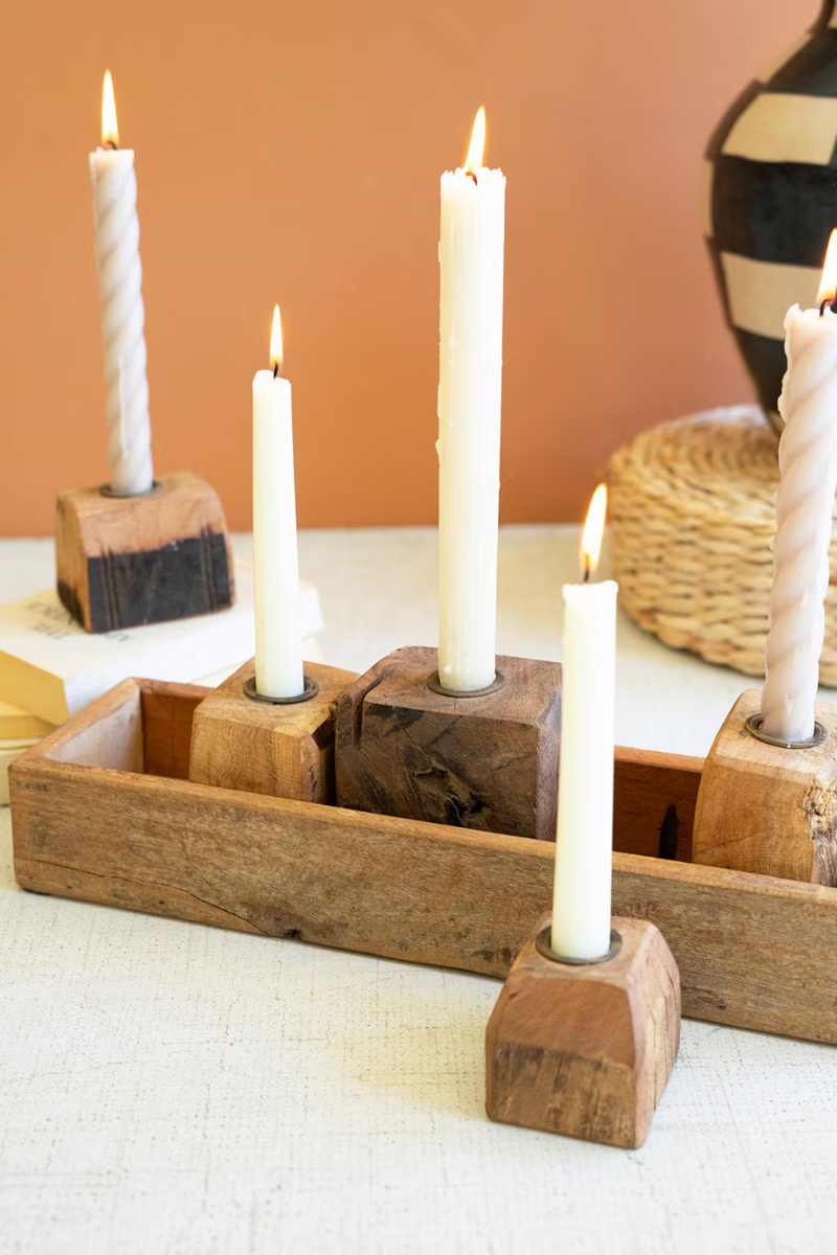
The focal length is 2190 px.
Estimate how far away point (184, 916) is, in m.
0.956
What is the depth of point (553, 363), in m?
1.471
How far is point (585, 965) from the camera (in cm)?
81.1
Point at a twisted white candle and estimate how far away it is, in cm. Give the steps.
Pixel: (120, 307)
Endpoints: (106, 77), (132, 492)
Apparent size = sqrt((132 - 106)^2 + (492 - 77)^2) = 416 px
Actual size: about 20.9 cm
Distance from the camera = focal length * actual size / apparent size = 2190 * 20.9 / 416 = 110.0 cm
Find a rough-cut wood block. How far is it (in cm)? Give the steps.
Pixel: (586, 1041)
Endpoints: (518, 1123), (664, 940)
Apparent size = sqrt((664 - 518)^2 + (1123 - 940)^2) = 234 px
Actual size: about 8.6 cm
Distance from the camera = focal length * actual size / apparent size = 2190 * 8.6 / 234 = 80.5 cm
